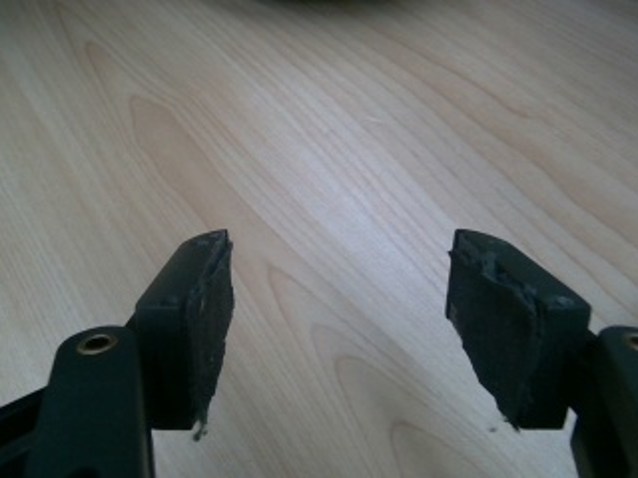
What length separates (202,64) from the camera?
23.2 cm

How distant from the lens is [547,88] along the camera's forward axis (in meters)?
0.196

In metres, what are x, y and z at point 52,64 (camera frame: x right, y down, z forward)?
(-0.157, -0.103, 0.248)

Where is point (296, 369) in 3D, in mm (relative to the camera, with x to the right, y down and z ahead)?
(-9, 49, 163)

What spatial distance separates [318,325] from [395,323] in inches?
1.17

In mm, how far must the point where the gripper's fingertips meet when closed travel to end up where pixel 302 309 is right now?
64

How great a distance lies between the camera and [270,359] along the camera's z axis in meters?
0.166

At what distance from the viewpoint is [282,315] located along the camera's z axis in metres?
0.172

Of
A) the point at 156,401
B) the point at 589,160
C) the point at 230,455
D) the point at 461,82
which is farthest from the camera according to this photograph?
the point at 461,82

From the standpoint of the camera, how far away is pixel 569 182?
0.178 m

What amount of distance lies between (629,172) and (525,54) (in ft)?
0.236

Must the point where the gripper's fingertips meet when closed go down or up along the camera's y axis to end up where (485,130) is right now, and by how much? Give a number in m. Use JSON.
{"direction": "up", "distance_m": 0.054}

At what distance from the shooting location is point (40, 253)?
0.652 ft

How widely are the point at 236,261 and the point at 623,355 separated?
14.3 cm

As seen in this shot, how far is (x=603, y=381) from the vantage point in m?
0.064

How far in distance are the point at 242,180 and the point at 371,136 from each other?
2.47 inches

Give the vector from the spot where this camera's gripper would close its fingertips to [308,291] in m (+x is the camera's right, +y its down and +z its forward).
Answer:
(-0.010, 0.015, 0.062)

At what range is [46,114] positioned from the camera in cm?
23.3

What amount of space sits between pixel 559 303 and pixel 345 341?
104mm

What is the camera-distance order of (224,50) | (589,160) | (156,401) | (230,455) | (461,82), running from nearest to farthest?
(156,401) < (230,455) < (589,160) < (461,82) < (224,50)

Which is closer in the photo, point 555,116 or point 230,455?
point 230,455

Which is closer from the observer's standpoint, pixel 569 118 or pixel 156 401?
pixel 156 401

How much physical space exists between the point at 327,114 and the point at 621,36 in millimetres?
139

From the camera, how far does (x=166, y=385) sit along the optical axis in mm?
69

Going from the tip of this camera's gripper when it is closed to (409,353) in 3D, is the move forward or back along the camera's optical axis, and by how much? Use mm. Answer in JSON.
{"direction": "forward", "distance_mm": 48}

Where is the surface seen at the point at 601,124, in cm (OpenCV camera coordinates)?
(11.9, -4.9, 18.6)

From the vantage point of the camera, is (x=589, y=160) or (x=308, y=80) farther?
(x=308, y=80)
